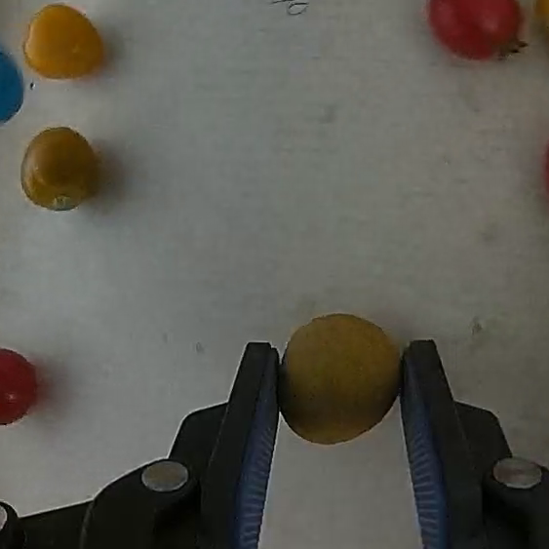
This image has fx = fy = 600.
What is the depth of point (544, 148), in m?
0.13
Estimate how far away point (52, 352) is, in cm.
15.1
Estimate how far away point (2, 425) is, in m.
0.15
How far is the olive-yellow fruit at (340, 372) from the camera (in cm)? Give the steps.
Real size ≈ 2.6 cm
Edge pixels: (335, 444), (345, 313)
Size in the image = √((345 - 335)² + (444 - 313)²) = 131 px
Distance from the camera = focal length · real size / size in the image = 600 · 2.6 / 131 = 11.9 cm
